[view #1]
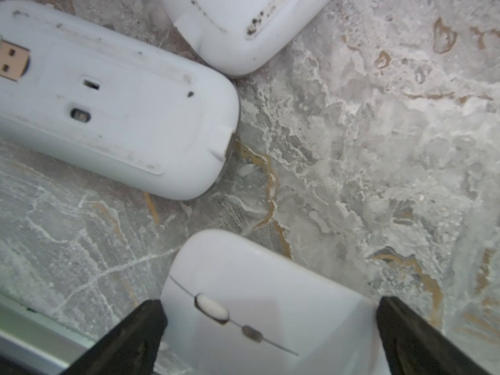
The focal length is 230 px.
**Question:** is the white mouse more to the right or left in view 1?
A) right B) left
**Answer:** B

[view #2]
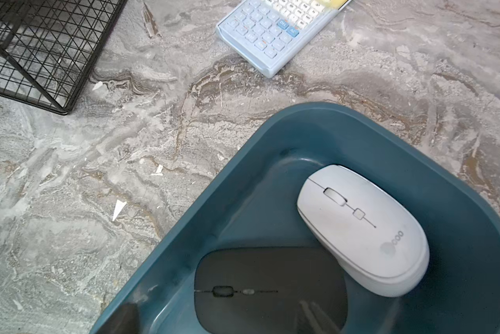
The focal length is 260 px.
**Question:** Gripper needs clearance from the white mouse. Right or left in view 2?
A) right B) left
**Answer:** B

